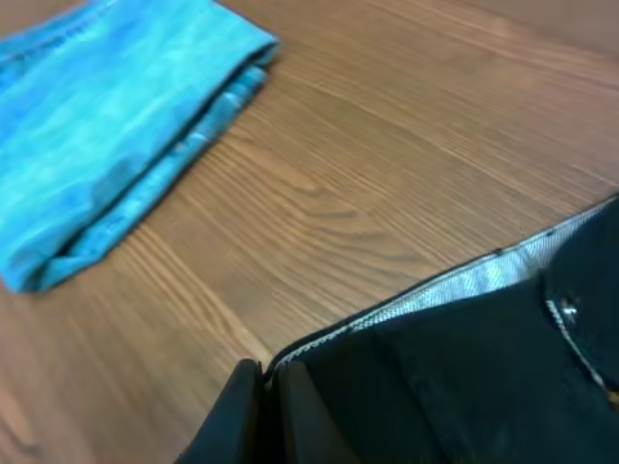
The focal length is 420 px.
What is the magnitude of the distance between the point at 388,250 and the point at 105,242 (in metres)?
0.229

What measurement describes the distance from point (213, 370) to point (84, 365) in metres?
0.102

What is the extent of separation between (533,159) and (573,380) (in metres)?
0.167

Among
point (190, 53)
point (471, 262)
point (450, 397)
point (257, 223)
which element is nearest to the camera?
point (450, 397)

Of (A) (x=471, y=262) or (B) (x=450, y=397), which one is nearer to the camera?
(B) (x=450, y=397)

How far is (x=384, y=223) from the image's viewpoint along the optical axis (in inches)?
13.00

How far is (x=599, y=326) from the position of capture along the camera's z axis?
0.892 feet

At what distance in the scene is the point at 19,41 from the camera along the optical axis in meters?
0.403

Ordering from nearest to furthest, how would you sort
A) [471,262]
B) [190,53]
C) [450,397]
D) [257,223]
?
[450,397], [471,262], [257,223], [190,53]

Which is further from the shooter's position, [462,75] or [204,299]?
[462,75]

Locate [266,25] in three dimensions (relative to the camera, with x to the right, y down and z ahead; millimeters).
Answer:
(-49, -230, 460)

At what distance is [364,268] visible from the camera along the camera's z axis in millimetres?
314

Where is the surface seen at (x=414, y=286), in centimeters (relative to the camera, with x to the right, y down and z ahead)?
(7.3, 3.9, 30.3)

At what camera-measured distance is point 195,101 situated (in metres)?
0.362

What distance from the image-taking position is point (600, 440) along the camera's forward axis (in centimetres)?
24.5

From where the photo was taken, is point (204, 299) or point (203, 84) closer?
point (204, 299)

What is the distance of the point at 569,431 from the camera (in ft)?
0.822

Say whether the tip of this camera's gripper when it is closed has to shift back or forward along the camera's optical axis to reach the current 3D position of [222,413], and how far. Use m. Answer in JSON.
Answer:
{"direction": "back", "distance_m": 0.028}

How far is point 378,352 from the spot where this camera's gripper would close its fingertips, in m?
0.207

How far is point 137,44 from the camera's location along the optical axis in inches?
16.15

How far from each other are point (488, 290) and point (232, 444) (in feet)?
0.924

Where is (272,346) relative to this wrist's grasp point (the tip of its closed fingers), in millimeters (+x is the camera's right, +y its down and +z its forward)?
(-17, 46, 199)

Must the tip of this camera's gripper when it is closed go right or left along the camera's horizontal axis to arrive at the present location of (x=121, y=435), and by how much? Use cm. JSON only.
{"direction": "left", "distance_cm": 11.9}

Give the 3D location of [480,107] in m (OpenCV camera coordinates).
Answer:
(0.145, -0.107, 0.373)

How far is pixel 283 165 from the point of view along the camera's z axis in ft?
1.203

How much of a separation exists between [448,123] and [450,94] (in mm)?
34

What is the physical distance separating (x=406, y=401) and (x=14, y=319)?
0.311 meters
